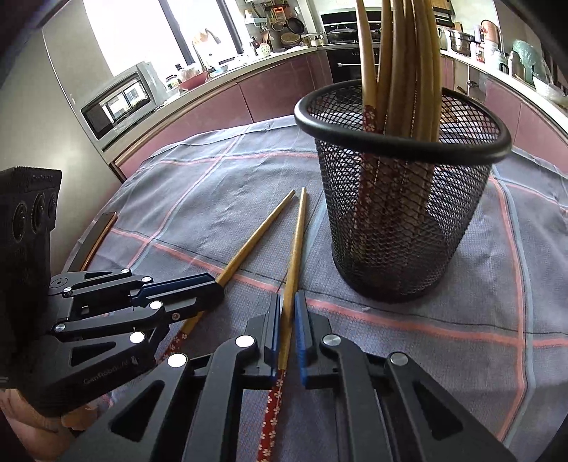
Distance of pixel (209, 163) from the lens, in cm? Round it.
28 centimetres

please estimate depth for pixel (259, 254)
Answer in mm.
158 millimetres

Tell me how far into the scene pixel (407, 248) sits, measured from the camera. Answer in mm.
83 millimetres

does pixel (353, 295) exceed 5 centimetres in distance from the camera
yes

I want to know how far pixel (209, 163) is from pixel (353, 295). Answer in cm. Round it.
26 centimetres

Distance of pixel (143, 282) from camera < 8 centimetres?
no

